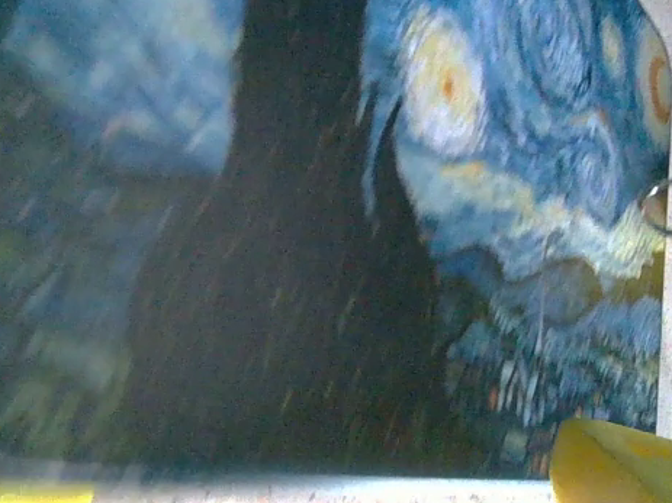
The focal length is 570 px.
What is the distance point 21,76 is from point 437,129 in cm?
5.9

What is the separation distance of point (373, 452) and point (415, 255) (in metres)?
0.028

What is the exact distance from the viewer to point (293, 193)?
0.066m

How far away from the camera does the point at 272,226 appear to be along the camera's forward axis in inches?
2.50

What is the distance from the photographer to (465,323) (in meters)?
0.090

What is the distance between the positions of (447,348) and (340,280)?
0.025 m

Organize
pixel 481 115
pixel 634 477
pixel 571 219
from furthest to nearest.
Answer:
1. pixel 571 219
2. pixel 481 115
3. pixel 634 477

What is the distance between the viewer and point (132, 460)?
0.168ft

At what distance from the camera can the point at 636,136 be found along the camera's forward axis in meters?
0.151

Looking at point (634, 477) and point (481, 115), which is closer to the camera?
point (634, 477)

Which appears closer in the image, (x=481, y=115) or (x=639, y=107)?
(x=481, y=115)

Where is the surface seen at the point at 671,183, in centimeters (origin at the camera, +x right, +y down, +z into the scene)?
(9.0, -1.8, 15.3)

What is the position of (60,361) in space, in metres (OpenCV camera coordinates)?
(-0.023, 0.009, 0.047)

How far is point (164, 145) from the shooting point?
0.054 meters

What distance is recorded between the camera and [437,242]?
8.6 cm

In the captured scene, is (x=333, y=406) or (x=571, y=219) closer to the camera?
(x=333, y=406)

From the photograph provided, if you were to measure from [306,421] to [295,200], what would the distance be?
0.085ft

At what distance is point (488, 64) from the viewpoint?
98 millimetres

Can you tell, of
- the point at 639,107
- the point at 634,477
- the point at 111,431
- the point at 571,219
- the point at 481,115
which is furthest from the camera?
the point at 639,107

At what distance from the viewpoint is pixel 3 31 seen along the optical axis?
0.045m

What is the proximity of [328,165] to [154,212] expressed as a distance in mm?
25

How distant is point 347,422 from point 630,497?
0.123 feet

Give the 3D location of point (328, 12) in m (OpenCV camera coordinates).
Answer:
(-0.001, -0.030, 0.071)
